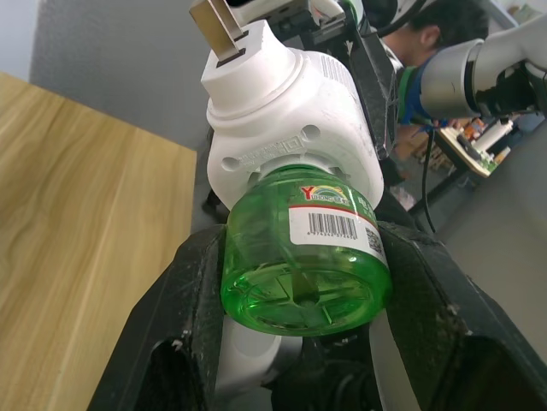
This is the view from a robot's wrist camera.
1. How far is the green bottle at <301, 271> away from pixel <177, 189>?
A: 103.9cm B: 162.0cm C: 66.6cm D: 42.7cm
D
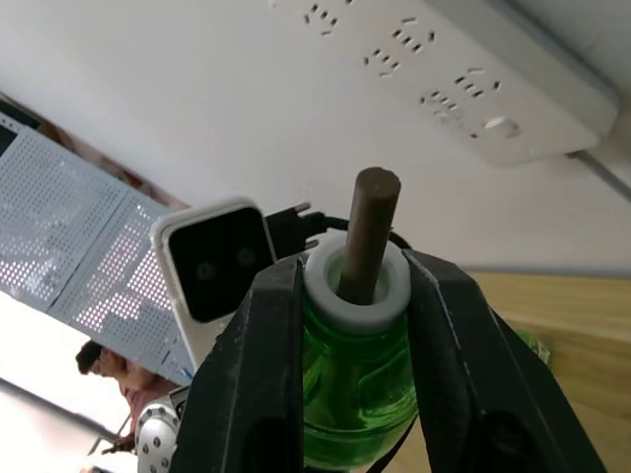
2. How far is pixel <465, 308> away from pixel <240, 352>?
A: 3.5cm B: 27.5cm C: 7.0cm D: 13.8cm
A
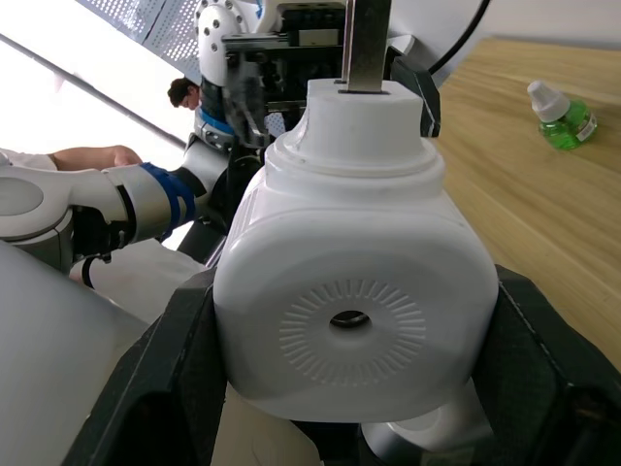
3. How far is the white cap at <550, 103> away from pixel <9, 200>?
A: 4.7cm B: 45.5cm C: 10.0cm D: 21.4cm
B
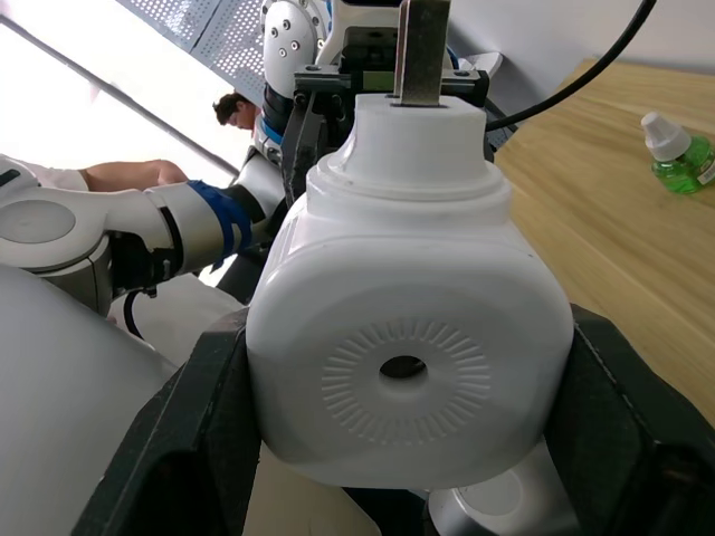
4. How far is pixel <359, 446> away from the white cap at <678, 153>?
A: 14.3cm B: 24.3cm C: 41.4cm
C
